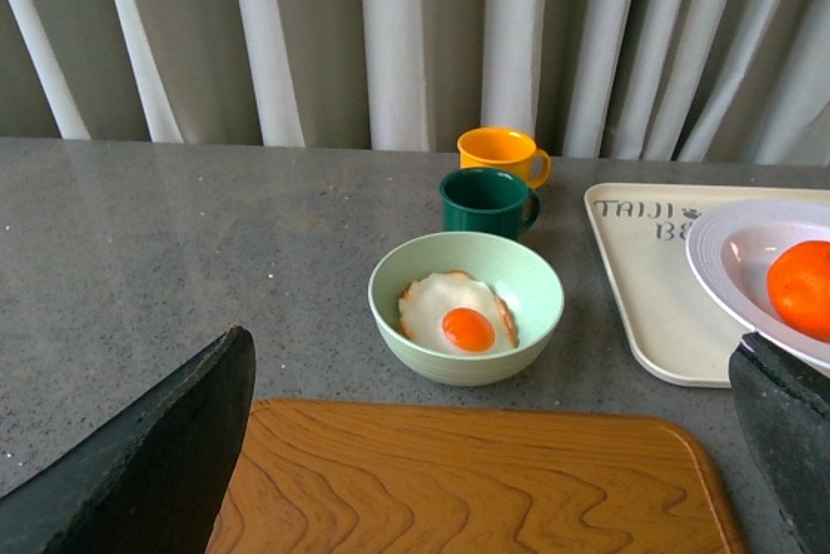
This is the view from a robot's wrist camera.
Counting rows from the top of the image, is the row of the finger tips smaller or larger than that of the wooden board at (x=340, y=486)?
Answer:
smaller
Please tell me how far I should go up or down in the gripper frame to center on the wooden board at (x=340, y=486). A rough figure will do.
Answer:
down 21cm
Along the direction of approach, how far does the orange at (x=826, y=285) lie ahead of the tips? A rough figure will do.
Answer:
25cm
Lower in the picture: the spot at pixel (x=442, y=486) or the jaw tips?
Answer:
the spot at pixel (x=442, y=486)
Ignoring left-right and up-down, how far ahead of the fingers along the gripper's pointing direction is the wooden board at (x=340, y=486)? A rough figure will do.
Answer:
13cm
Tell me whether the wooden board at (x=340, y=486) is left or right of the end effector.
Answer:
left
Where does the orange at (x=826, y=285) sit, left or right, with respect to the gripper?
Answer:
right
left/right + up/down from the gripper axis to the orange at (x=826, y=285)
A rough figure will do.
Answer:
right 26cm and down 17cm
